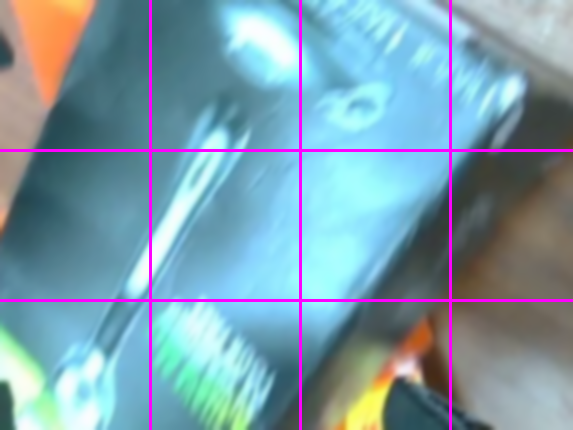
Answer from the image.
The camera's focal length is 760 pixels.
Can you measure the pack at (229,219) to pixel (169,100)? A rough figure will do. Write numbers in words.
Thirty-one millimetres.
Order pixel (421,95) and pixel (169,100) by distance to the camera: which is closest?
Pixel (421,95).
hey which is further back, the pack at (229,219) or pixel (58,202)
Pixel (58,202).
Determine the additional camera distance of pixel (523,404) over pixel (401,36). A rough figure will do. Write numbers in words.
Sixty-six millimetres.
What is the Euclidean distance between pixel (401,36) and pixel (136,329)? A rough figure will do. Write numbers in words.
Ninety-one millimetres.
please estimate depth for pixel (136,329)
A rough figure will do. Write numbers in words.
One hundred eighty-two millimetres.
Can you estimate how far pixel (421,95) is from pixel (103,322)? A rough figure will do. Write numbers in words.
Ninety-six millimetres.
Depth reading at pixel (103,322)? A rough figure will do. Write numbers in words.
One hundred eighty-eight millimetres.
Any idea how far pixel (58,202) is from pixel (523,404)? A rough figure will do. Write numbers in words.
One hundred thirty-six millimetres.
